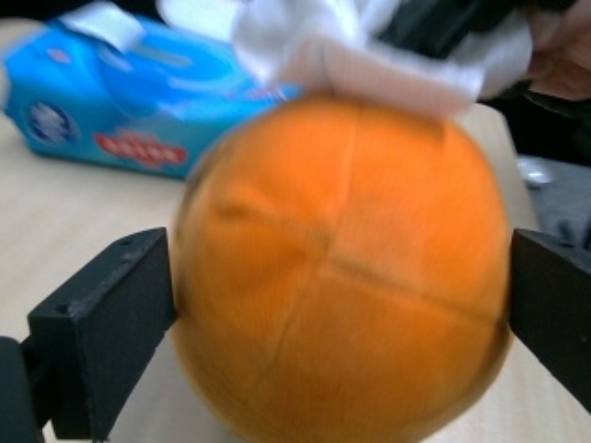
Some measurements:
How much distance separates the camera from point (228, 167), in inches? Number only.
3.4
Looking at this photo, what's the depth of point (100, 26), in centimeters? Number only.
27.1
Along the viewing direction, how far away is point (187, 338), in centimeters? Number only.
9.0
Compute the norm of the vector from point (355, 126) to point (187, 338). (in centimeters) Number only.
6.2
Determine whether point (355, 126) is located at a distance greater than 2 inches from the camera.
Yep.
